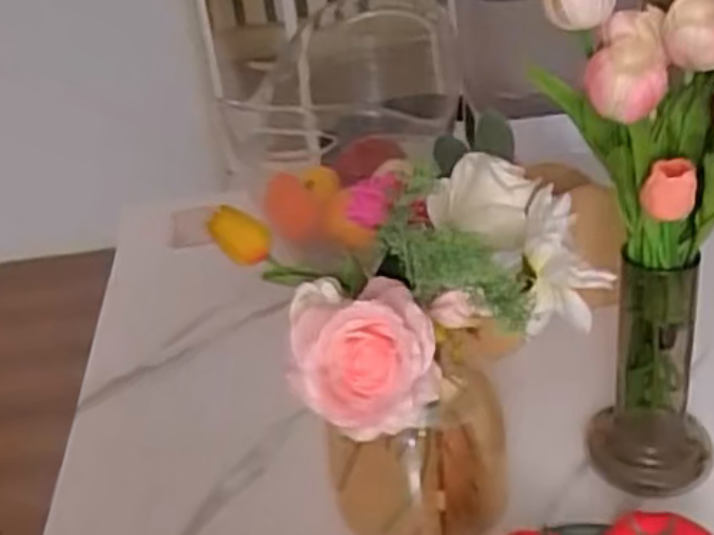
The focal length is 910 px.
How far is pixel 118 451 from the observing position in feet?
2.971

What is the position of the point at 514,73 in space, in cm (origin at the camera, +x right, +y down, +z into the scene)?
(18.2, -22.5, 104.6)

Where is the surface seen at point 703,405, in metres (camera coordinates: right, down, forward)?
(0.303, 0.120, 0.808)

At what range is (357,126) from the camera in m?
1.212

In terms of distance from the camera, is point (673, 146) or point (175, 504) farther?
point (175, 504)

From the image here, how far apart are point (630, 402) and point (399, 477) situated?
7.93 inches

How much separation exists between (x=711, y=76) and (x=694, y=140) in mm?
55

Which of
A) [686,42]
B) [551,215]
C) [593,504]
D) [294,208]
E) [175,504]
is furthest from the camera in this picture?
[294,208]

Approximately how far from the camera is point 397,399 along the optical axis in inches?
22.10

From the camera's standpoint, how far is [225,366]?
0.935m

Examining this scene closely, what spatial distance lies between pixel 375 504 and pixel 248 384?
22.9 cm

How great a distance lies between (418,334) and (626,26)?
0.751 ft

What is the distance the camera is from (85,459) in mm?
899

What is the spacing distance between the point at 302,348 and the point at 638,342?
0.271 metres

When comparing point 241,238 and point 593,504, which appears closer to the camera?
point 241,238

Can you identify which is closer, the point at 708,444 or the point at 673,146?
the point at 673,146

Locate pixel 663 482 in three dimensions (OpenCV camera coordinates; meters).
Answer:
(0.239, 0.167, 0.726)

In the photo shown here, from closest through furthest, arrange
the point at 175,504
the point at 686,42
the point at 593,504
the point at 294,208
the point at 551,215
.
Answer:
the point at 686,42 < the point at 551,215 < the point at 593,504 < the point at 175,504 < the point at 294,208

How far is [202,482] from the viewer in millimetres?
895

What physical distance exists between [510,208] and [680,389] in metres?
0.228

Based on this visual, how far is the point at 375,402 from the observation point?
1.839 feet

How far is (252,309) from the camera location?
97.0 centimetres

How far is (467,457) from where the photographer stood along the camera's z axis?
2.533 ft
